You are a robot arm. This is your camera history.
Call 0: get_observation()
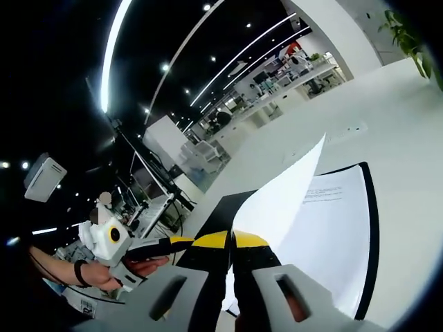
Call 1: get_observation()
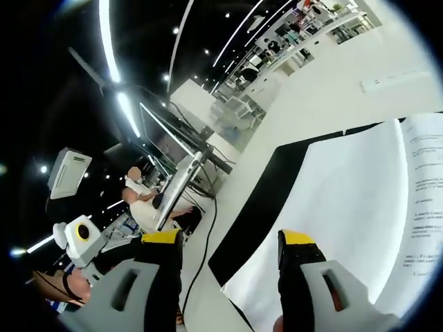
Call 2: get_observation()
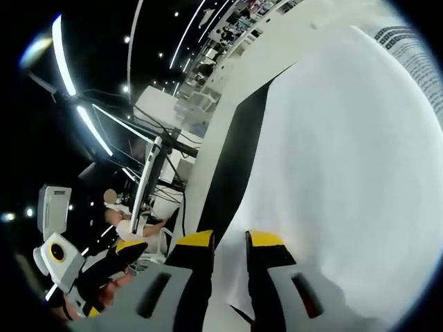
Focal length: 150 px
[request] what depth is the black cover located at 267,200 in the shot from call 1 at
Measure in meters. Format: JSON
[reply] {"estimate_m": 0.26}
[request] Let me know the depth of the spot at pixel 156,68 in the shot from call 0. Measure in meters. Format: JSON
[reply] {"estimate_m": 2.48}
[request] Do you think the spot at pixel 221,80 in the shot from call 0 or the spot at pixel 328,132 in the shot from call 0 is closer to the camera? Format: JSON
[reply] {"estimate": "spot at pixel 328,132 in the shot from call 0"}
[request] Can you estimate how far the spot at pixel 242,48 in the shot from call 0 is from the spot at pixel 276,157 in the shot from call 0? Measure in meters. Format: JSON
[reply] {"estimate_m": 5.10}
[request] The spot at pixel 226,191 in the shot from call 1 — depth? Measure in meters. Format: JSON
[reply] {"estimate_m": 0.44}
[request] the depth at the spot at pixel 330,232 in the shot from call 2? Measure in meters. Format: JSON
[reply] {"estimate_m": 0.06}
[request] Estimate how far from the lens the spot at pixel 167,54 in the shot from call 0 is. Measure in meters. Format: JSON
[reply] {"estimate_m": 2.24}
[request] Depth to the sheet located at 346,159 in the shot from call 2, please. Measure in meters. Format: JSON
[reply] {"estimate_m": 0.07}
